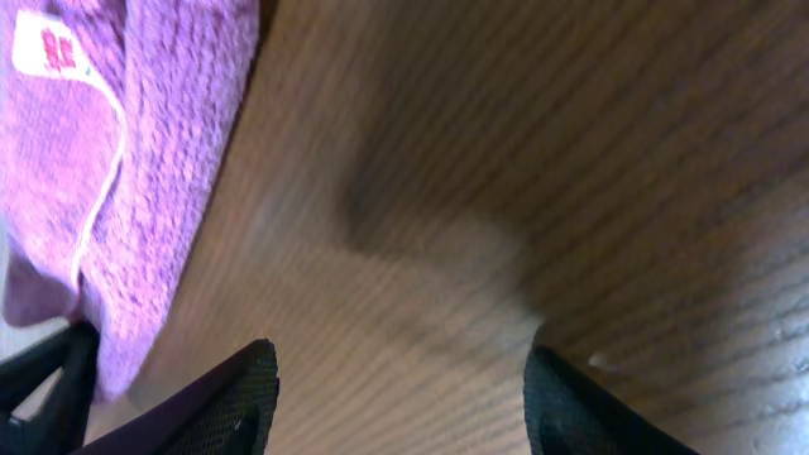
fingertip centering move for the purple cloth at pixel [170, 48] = 59 millimeters to the left, then 69 millimeters up
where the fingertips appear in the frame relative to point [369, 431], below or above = above
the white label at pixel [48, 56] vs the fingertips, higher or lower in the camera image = higher
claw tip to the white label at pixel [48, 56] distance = 147 millimeters
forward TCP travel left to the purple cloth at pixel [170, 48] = 42 millimeters
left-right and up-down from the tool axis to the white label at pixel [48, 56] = 112 millimeters to the left, then 66 millimeters up
